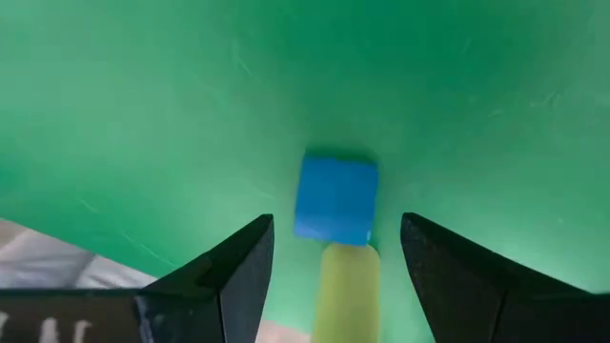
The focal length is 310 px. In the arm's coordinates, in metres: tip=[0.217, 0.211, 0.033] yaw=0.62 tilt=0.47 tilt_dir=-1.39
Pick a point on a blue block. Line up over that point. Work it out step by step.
Blue block: at (335, 199)
Where the gripper would land: (340, 200)
Error right in the picture ≈ -0.002 m
Error up in the picture ≈ -0.001 m
Picture right, in the arm's axes = (cos(yaw), sin(yaw)) = (cos(0.62), sin(0.62)) = (0.814, 0.581)
Picture up, in the arm's axes = (-sin(yaw), cos(yaw)) = (-0.581, 0.814)
Move = error right × picture right + error up × picture up = -0.002 × (0.814, 0.581) + (-0.001) × (-0.581, 0.814) = (-0.001, -0.002) m
Target = tip + move = (0.217, 0.211) + (-0.001, -0.002) = (0.216, 0.209) m
Length of the move = √((-0.001)² + (-0.002)²) = 0.002 m
Lined up before the move (within 0.02 m)? 0.002 < 0.02, so yes
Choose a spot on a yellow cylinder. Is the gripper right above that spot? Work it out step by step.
Yellow cylinder: at (348, 285)
Where the gripper would land: (340, 200)
Error right in the picture ≈ 0.009 m
Error up in the picture ≈ -0.036 m
Picture right, in the arm's axes = (cos(yaw), sin(yaw)) = (cos(0.62), sin(0.62)) = (0.814, 0.581)
Picture up, in the arm's axes = (-sin(yaw), cos(yaw)) = (-0.581, 0.814)
Move = error right × picture right + error up × picture up = 0.009 × (0.814, 0.581) + (-0.036) × (-0.581, 0.814) = (0.028, -0.024) m
Target = tip + move = (0.217, 0.211) + (0.028, -0.024) = (0.245, 0.187) m
Length of the move = √(0.028² + (-0.024)²) = 0.037 m
Lined up (within 0.02 m)? 0.037 ≥ 0.02, so no
